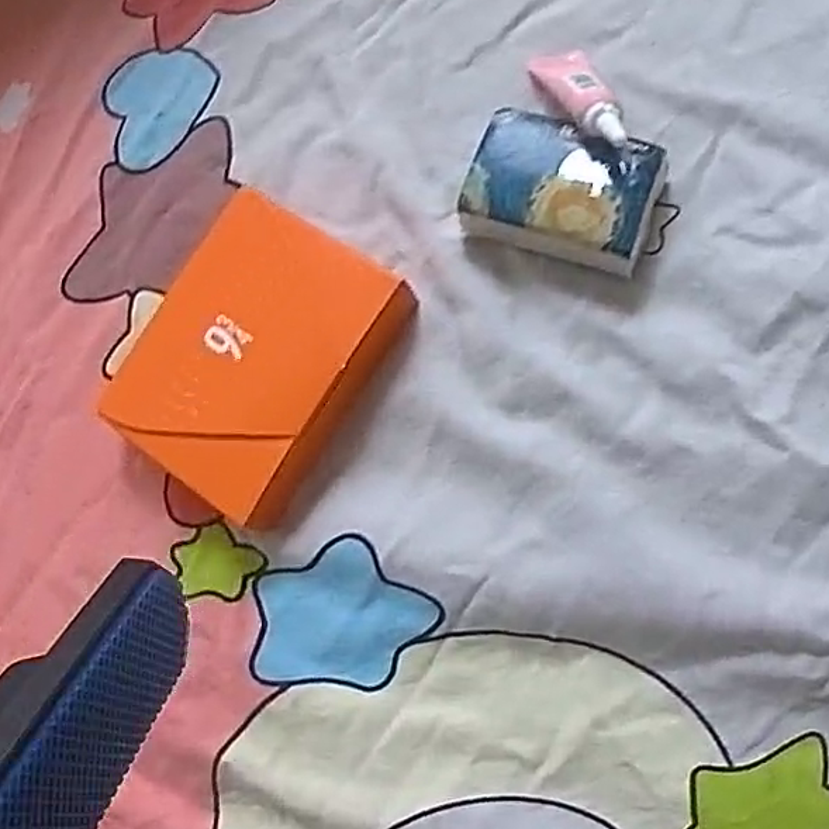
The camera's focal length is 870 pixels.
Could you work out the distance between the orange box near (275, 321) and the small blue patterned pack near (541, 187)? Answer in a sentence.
The distance separating the orange box near (275, 321) and the small blue patterned pack near (541, 187) is roughly 10.2 centimetres.
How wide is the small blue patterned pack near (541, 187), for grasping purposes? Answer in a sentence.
Measured across, the small blue patterned pack near (541, 187) comes to 4.5 centimetres.
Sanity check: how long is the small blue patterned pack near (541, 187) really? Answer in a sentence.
Lengthwise, the small blue patterned pack near (541, 187) comes in at around 6.6 centimetres.
